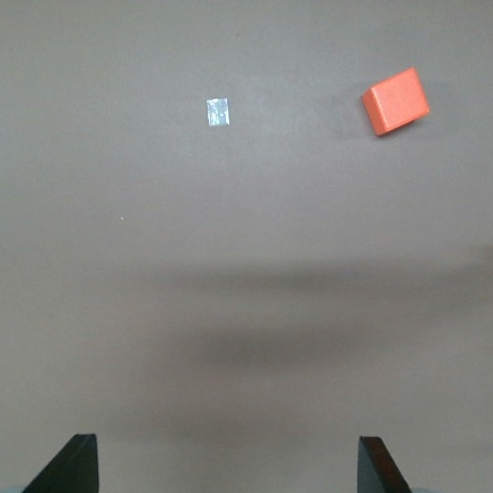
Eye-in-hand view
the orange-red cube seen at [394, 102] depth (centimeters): 45.8
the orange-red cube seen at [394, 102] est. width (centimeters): 5.9
